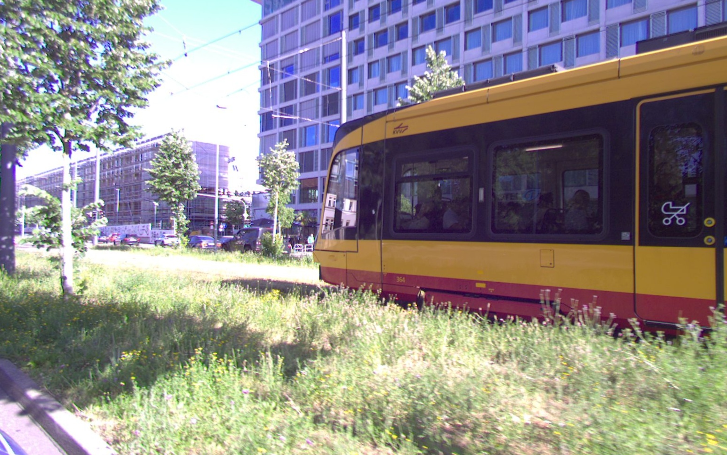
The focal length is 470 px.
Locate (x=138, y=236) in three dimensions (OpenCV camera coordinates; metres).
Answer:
(-36.85, 1.41, 79.11)

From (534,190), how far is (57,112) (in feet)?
24.7

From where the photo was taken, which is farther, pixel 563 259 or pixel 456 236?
pixel 456 236

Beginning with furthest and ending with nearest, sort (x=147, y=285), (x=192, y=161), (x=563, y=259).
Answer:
(x=192, y=161) > (x=147, y=285) > (x=563, y=259)

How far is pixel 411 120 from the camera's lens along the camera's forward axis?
7154mm

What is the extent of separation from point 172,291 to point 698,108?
8426mm

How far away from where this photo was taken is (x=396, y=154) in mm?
7339

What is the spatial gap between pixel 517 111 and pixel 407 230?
231cm

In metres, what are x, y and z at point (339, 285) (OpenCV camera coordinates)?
(-0.39, 0.96, 8.13)

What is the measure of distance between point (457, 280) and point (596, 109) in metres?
2.75

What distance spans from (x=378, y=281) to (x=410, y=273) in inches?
25.7

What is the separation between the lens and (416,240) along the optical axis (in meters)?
6.98

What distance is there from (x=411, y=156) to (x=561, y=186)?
93.7 inches

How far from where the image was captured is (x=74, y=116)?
8.88m

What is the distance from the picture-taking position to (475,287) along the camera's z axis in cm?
630

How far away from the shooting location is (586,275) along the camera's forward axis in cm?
532

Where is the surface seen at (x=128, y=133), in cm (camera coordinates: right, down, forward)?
(-454, -178, 932)

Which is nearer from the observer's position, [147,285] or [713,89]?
[713,89]

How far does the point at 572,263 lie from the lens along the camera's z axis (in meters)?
5.42

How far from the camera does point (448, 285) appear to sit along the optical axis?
665 centimetres

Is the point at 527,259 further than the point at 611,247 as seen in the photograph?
Yes

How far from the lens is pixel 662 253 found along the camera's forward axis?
4785 millimetres

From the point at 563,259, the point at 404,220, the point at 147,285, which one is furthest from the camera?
the point at 147,285
